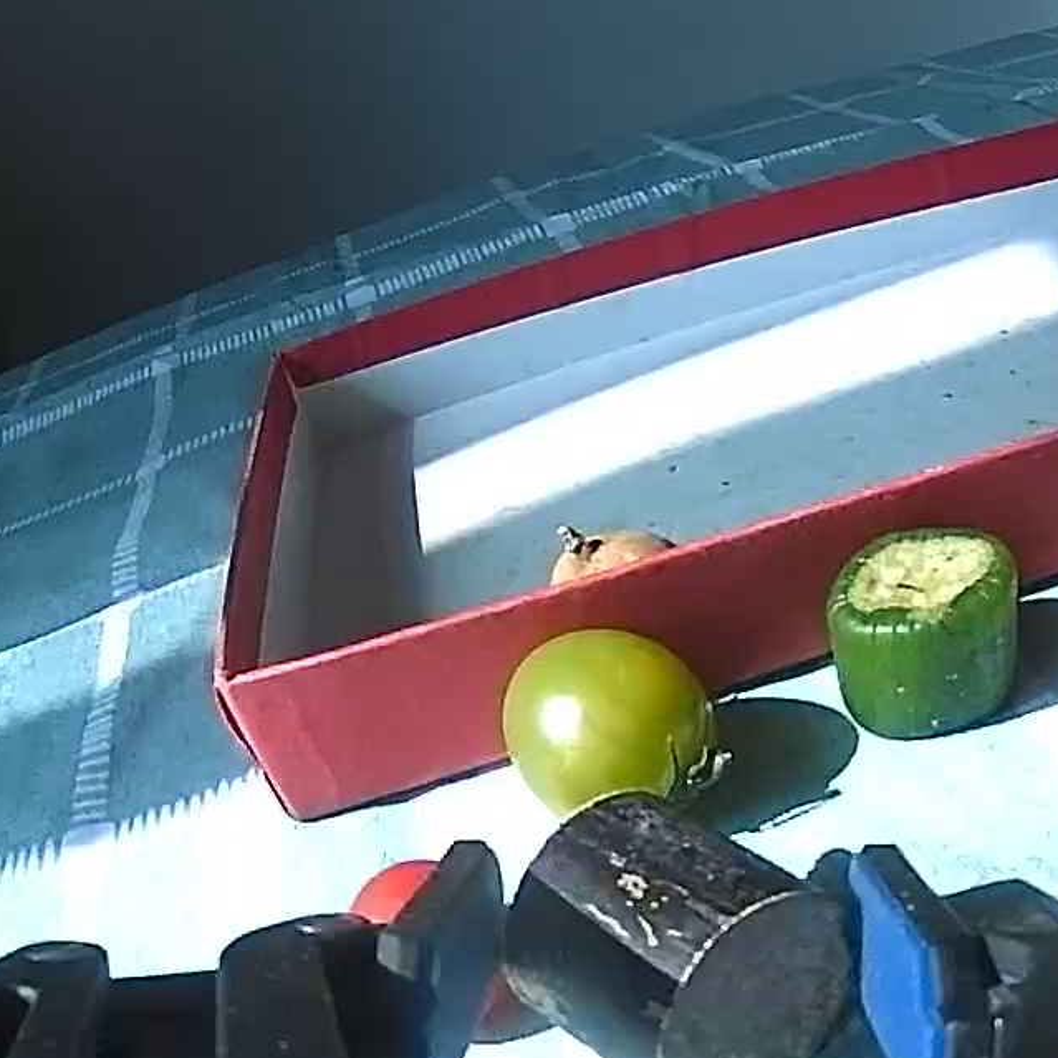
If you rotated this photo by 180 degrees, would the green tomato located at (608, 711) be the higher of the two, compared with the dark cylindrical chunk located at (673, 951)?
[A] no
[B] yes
A
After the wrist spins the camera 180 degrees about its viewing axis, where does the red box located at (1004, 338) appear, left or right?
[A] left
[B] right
A
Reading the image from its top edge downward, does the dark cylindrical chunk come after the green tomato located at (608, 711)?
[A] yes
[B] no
A
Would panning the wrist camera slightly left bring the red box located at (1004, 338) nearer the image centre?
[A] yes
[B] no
B
